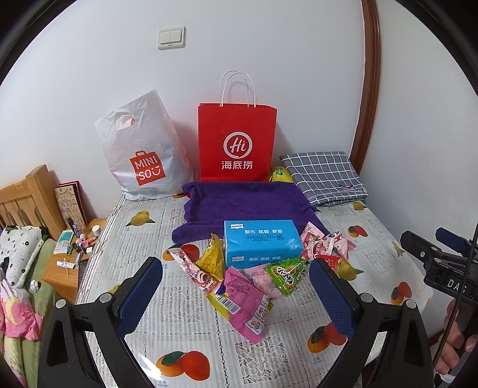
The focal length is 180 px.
1. Is the blue tissue pack under 6 centimeters wide? Answer yes or no.
no
2. Picture-wise, does getting the white plastic bag at pixel <145, 155> to the yellow packet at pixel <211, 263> require moving it down or up?
down
3. The fruit-print table cover at pixel <179, 326> is fixed in place; which horizontal direction should the blue tissue pack be shifted to reach it?
left
